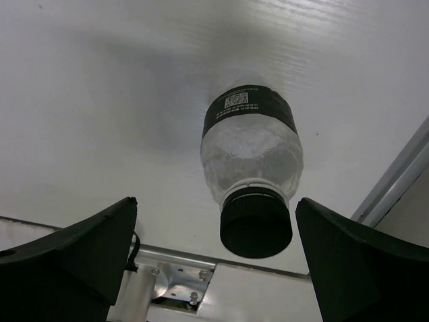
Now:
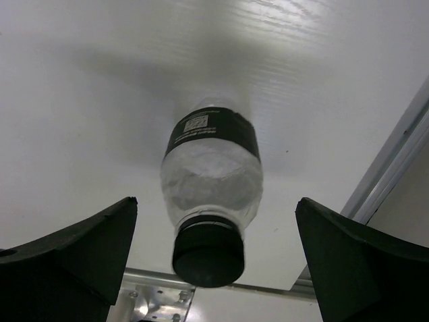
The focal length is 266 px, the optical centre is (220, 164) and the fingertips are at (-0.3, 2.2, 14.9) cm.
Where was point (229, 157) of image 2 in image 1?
[272, 132]
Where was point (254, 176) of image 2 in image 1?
[296, 152]
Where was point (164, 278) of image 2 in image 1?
[185, 257]
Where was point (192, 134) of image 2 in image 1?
[234, 110]
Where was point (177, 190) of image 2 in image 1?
[222, 163]
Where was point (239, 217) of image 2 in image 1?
[283, 189]
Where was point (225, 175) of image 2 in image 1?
[269, 150]
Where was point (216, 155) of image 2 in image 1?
[259, 130]
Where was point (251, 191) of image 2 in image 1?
[294, 165]
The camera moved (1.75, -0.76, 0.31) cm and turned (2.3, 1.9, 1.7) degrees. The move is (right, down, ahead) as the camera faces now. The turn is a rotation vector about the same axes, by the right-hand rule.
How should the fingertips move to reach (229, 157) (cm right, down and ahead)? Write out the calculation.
In image 1: (272, 132)
Lens distortion: small
Without the rotation = (272, 132) rotated by (-2.3, -1.9, -1.7) degrees = (262, 142)
Disparity in x = 262 - 229 = 33 px
Pixels from centre = 262 - 220 = 42 px
Depth = (focal length * move right - pixels from centre * move ahead) / disparity = (266 * 1.75 - 42 * 0.31) / 33 = (465.5 - 13.02) / 33 = 452.48 / 33 = 13.7 cm
Right of the camera = (x - centre x) * depth / focal length = (229 - 220) * 13.7 / 266 = 0.5 cm
Down from the camera = (y - centre y) * depth / focal length = (157 - 164) * 13.7 / 266 = -0.4 cm
From the fingertips = (right, down, depth) - fingertips = (0.5, -0.4, 13.7) - (-0.3, 2.2, 14.9) = (0.8, -2.6, -1.2) cm
Between the fingers? no
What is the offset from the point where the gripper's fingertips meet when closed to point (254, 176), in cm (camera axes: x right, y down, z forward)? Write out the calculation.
In image 1: (296, 152)
Lens distortion: small
Without the rotation = (296, 152) rotated by (-2.3, -1.9, -1.7) degrees = (286, 161)
Disparity in x = 286 - 254 = 32 px
Pixels from centre = 286 - 220 = 66 px
Depth = (focal length * move right - pixels from centre * move ahead) / disparity = (266 * 1.75 - 66 * 0.31) / 32 = (465.5 - 20.46) / 32 = 445.04 / 32 = 13.9 cm
Right of the camera = (x - centre x) * depth / focal length = (254 - 220) * 13.9 / 266 = 1.8 cm
Down from the camera = (y - centre y) * depth / focal length = (176 - 164) * 13.9 / 266 = 0.6 cm
From the fingertips = (right, down, depth) - fingertips = (1.8, 0.6, 13.9) - (-0.3, 2.2, 14.9) = (2.1, -1.6, -1.0) cm
Between the fingers? maybe
